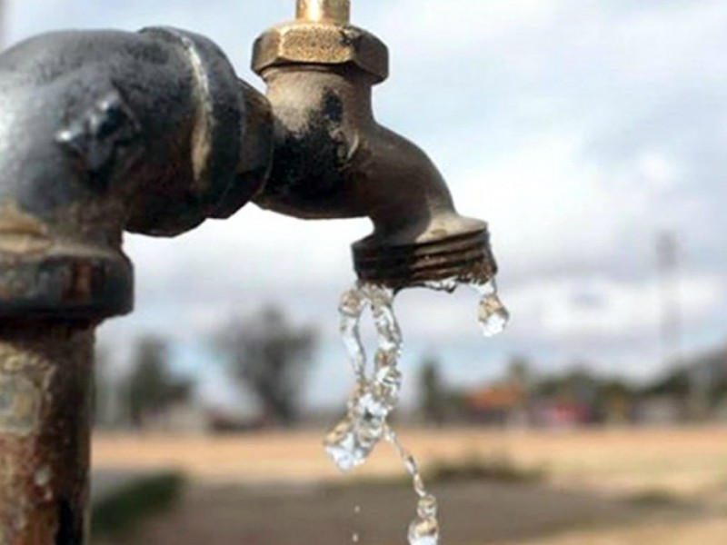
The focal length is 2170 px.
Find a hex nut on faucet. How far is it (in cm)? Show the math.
Position in the image: (322, 48)
Opposite edges: (254, 44), (387, 52)
Span in the image = √((387 − 254)² + (52 − 44)²) = 133 px
Real span ≈ 2.5 cm
Distance = focal length × real span ÷ span in the image = 2170 × 2.5 ÷ 133 = 40.8 cm
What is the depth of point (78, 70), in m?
0.363
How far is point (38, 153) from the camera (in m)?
0.353
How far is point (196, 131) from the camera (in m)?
0.371
